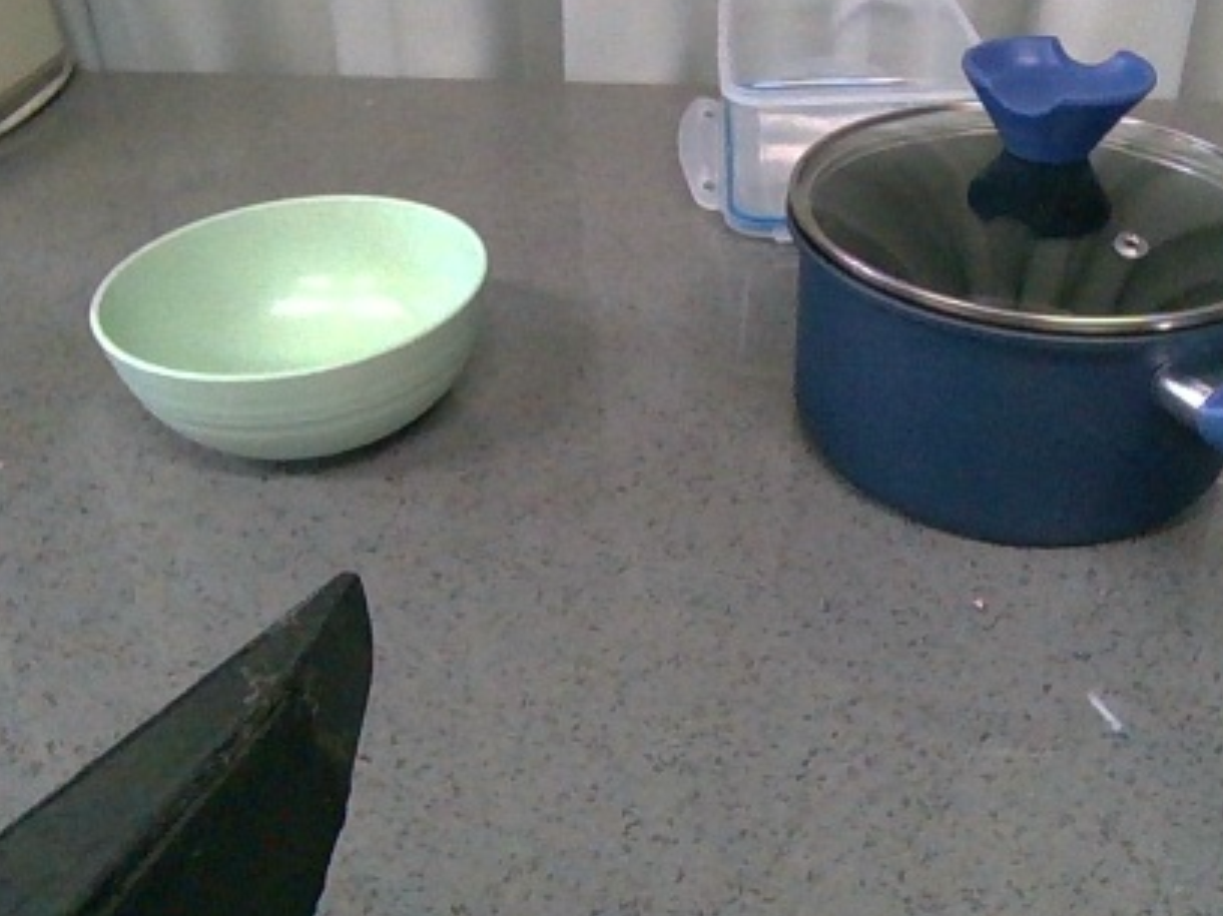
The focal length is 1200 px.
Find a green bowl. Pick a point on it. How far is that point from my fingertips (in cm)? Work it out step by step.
Where the fingertips would meet: pixel (835, 608), depth ≈ 10.0 cm
Green bowl: pixel (292, 322), depth ≈ 48.4 cm
Forward = object depth − fingertip depth = 48.4 − 10.0 = 38.4 cm
Right of the fingertips ≈ -18.9 cm
Down from the fingertips ≈ -2.9 cm
Total distance = √(forward² + right² + down²) = √(38.4² + (-18.9)² + (-2.9)²) = 42.9 cm
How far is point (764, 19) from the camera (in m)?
0.75
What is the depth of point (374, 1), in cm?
75.9
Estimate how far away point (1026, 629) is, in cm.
36.0
